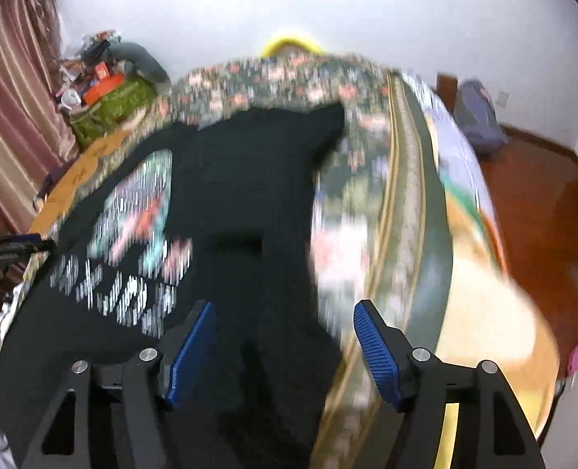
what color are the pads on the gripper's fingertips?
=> blue
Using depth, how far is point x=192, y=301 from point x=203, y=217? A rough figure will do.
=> 77 mm
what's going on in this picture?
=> a two-fingered gripper is held over a piece of clothing spread out on a bed, with a few other things around the room.
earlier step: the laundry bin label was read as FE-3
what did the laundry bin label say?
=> FE-3
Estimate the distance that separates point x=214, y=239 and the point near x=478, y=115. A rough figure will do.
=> 1331 mm
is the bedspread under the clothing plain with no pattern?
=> no, the bedspread has a floral pattern on it.
